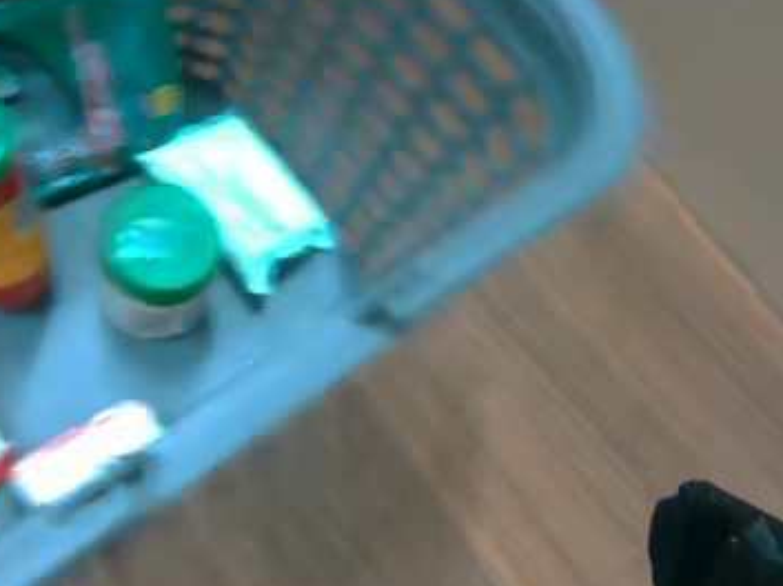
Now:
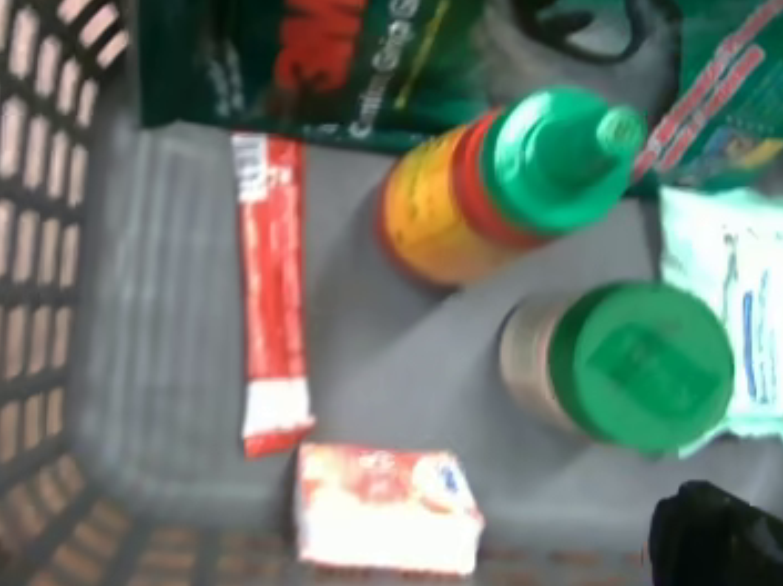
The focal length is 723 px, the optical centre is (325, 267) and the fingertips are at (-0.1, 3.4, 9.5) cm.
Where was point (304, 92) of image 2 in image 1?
out of view
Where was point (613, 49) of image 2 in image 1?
[14, 89]
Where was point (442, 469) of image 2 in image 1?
[115, 403]
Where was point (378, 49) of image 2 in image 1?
out of view
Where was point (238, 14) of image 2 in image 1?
out of view
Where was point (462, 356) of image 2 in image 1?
[87, 335]
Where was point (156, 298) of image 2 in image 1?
out of view
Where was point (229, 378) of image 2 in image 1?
out of view
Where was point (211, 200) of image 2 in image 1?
out of view
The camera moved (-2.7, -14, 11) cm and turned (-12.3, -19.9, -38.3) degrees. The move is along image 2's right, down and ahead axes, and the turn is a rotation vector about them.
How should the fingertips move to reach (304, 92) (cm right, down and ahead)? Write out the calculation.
Match in image 1: out of view, so can't triangulate
Depth ≈ 31.1 cm
Right of the camera = (x − centre x) × depth ÷ focal length = (304 − 325) × 31.1 ÷ 723 = -0.9 cm
Down from the camera = (y − centre y) × depth ÷ focal length = (92 − 267) × 31.1 ÷ 723 = -7.5 cm
Offset = (right, down, depth) − fingertips = (-0.9, -7.5, 31.1) − (-0.1, 3.4, 9.5) = (-0.8, -10.9, 21.6) cm
Between the fingers? no
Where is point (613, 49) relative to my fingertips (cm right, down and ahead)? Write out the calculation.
Match in image 1: (14, 89)
Lens distortion: small
Without the rotation = (14, 89) rotated by (12.3, 19.9, 38.3) degrees = (482, -148)
Shift in y = -148 − 49 = -197 px
Pixels from centre = -148 − 267 = -415 px
Depth = (focal length × move down − pixels from centre × move ahead) ÷ shift = (723 × (-14) − (-415) × 11) ÷ (-197) = (-10122 − (-4565)) ÷ (-197) = -5557 ÷ (-197) = 28.2 cm
Right of the camera = (x − centre x) × depth ÷ focal length = (613 − 325) × 28.2 ÷ 723 = 11.2 cm
Down from the camera = (y − centre y) × depth ÷ focal length = (49 − 267) × 28.2 ÷ 723 = -8.5 cm
Offset = (right, down, depth) − fingertips = (11.2, -8.5, 28.2) − (-0.1, 3.4, 9.5) = (11.3, -11.9, 18.7) cm
Between the fingers? no
